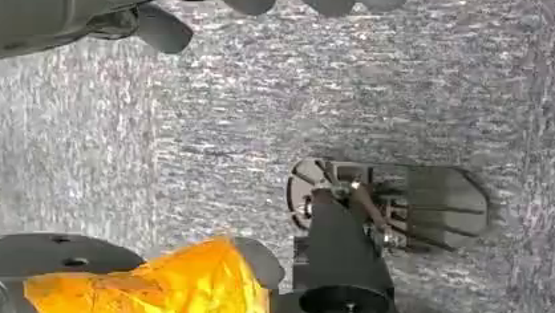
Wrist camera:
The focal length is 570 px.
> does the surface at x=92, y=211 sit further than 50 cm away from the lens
yes
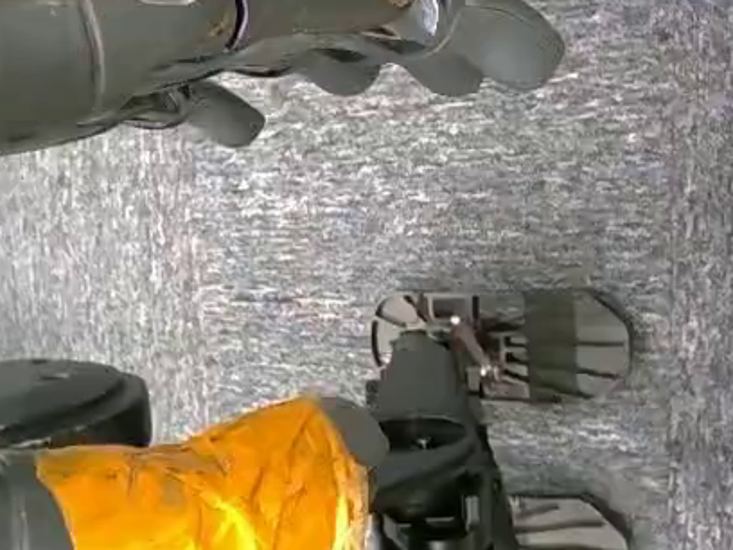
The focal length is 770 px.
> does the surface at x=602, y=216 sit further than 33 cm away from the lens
yes
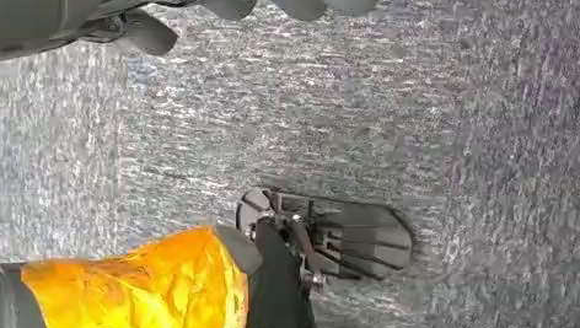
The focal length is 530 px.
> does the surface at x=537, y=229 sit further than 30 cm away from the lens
yes
